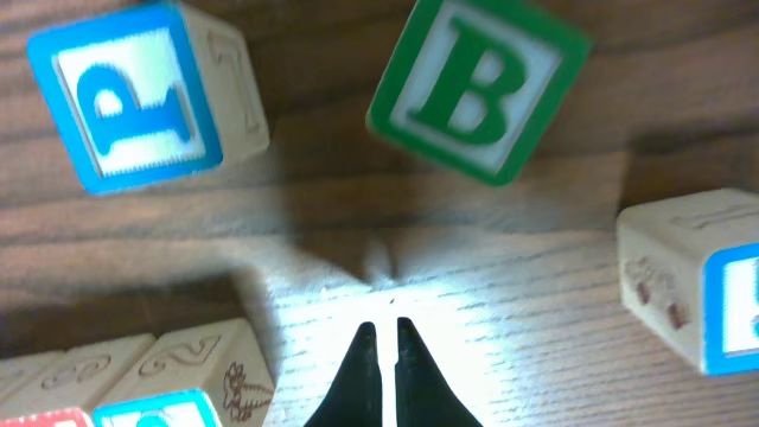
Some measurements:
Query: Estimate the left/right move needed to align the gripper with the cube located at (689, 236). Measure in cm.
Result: Right by 6.9 cm.
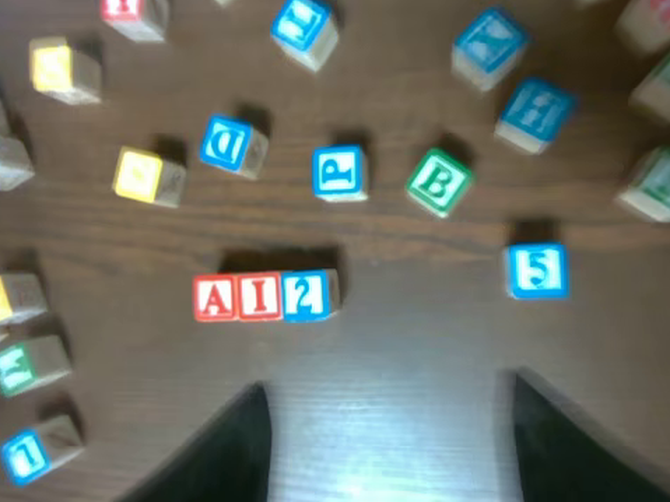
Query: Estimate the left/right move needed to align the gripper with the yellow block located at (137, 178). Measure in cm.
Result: Left by 16.3 cm.
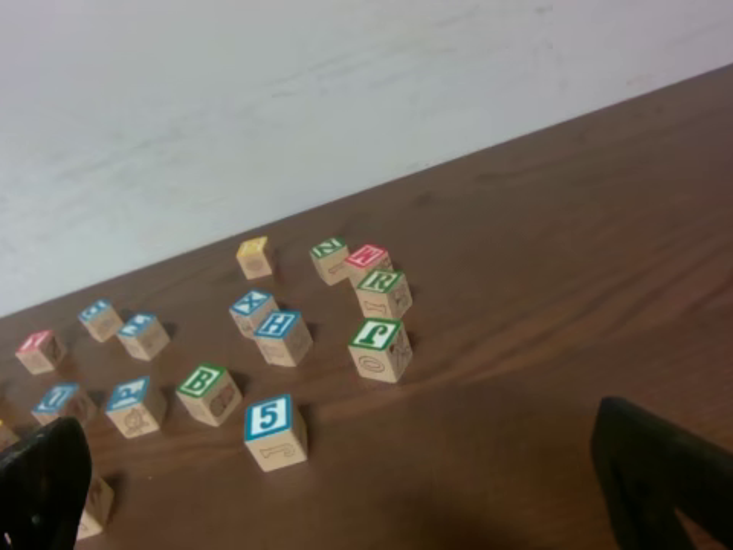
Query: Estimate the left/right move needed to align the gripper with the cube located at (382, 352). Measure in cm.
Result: Right by 3.4 cm.
